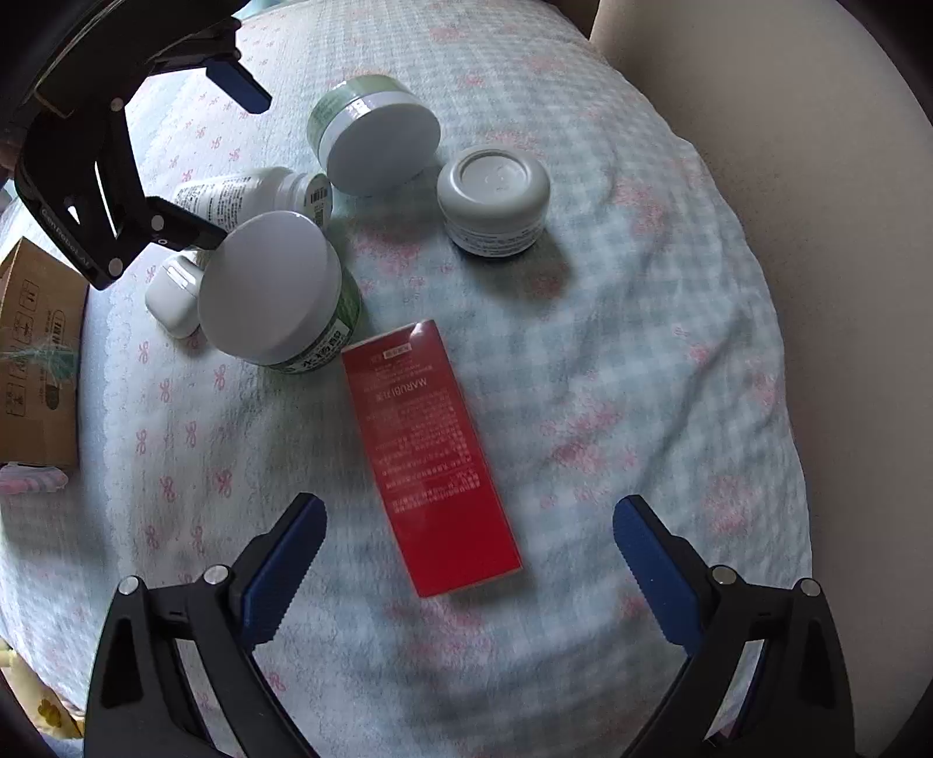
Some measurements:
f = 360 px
If you covered the left half of this photo with your hand, would most of the bottle at [225, 201] still be visible? No
To approach the bottle at [225, 201], should a gripper at the image's centre head left or right in the picture? Left
